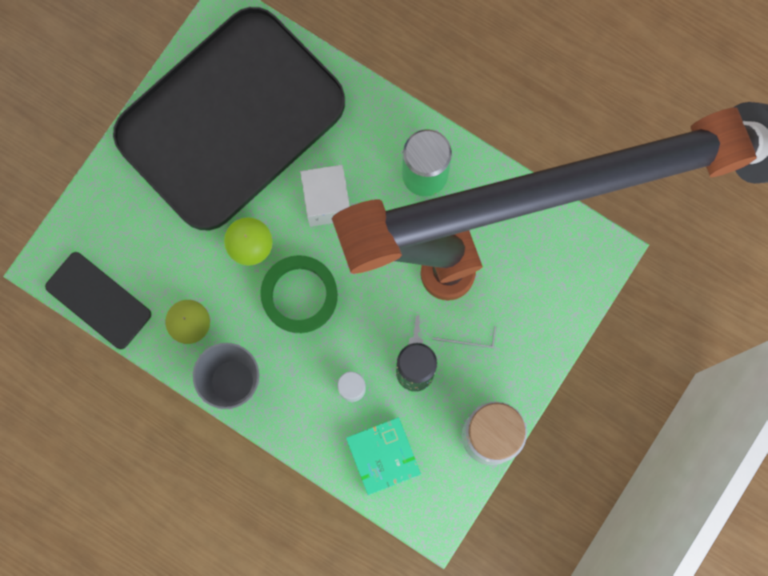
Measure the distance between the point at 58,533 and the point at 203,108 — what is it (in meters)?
0.936

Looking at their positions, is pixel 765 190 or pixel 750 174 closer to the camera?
pixel 750 174

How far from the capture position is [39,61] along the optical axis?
260.9 centimetres

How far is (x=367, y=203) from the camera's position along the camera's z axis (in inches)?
56.72

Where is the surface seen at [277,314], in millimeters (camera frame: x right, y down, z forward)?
(-148, 37, 1873)

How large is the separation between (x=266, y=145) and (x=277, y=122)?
1.49 inches

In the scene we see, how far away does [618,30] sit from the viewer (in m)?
2.617

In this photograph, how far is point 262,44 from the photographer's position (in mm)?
1960

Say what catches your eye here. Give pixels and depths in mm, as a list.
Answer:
- hex key [470, 343]: 1886 mm

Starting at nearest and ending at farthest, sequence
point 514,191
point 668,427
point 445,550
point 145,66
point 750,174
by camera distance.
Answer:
point 514,191, point 750,174, point 445,550, point 668,427, point 145,66

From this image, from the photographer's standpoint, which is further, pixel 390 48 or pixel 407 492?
pixel 390 48

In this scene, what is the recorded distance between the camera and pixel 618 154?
1.535 metres

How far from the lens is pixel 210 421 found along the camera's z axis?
2493 millimetres

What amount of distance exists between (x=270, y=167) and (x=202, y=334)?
0.866 ft

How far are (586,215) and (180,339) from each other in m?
0.597

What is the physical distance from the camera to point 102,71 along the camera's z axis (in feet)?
8.548

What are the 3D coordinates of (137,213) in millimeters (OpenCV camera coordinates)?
(-352, -107, 1922)

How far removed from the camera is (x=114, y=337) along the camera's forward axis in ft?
6.180
